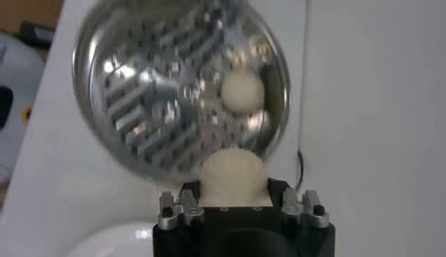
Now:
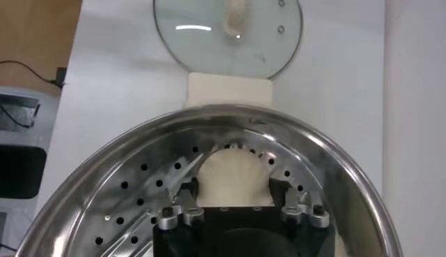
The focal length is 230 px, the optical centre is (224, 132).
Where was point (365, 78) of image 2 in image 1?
[291, 30]
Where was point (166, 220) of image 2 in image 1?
on the gripper
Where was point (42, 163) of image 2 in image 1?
[9, 101]
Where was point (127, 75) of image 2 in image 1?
out of view
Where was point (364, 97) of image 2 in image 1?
[290, 42]
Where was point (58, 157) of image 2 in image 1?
[61, 47]
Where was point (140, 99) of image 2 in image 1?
hidden
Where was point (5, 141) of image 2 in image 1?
out of view
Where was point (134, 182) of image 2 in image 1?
[137, 33]
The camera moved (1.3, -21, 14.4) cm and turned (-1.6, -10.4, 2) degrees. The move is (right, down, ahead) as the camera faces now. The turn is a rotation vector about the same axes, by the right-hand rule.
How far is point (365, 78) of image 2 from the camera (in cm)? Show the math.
Same point in image 1: (291, 30)
Lens distortion: small
Corrected for the turn = (291, 30) rotated by (1.6, 10.4, -2) degrees = (337, 11)
Shift in y = 11 - 78 = -67 px
Pixels from centre = 11 - 132 = -121 px
Depth = (focal length * move down - pixels from centre * move ahead) / shift = (230 * (-21) - (-121) * 14.4) / (-67) = (-4830 - (-1742.4)) / (-67) = -3087.6 / (-67) = 46.1 cm
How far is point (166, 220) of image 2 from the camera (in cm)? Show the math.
Same point in image 1: it moves with the camera, so can't triangulate
Estimated depth ≈ 14.2 cm
